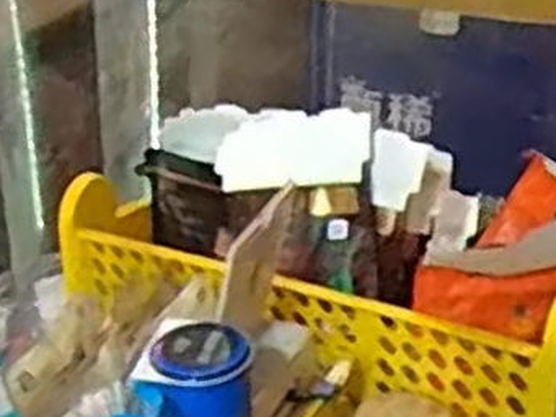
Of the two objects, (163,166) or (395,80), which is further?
(395,80)

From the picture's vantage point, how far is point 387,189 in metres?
1.03

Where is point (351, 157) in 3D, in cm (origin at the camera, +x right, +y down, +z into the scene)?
(6.5, -4.6, 104.5)

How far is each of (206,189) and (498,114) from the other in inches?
16.60

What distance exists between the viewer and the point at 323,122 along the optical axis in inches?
40.97

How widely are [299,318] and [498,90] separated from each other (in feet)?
1.67

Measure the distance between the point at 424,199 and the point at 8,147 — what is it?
869 mm

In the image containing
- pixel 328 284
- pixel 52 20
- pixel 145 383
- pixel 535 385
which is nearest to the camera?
pixel 145 383

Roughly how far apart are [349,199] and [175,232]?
0.687 ft

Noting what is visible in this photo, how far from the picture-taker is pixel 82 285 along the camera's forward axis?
1076mm

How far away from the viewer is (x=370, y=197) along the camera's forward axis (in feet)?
3.39

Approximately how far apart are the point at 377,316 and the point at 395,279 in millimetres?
74

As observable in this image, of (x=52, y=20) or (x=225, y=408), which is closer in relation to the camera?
(x=225, y=408)

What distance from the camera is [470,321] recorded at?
0.96 m

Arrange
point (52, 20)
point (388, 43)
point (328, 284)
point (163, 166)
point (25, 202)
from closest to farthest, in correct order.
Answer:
1. point (328, 284)
2. point (163, 166)
3. point (388, 43)
4. point (25, 202)
5. point (52, 20)

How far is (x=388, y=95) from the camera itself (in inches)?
63.85

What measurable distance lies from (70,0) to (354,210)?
1337mm

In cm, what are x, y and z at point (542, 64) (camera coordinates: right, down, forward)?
(26.8, -14.7, 120.5)

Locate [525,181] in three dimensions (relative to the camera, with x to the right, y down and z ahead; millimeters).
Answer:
(224, -24, 1070)

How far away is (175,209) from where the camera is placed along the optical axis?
1151 millimetres

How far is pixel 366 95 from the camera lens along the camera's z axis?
5.356ft

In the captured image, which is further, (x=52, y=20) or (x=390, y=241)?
(x=52, y=20)

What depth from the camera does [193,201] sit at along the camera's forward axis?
115.9cm
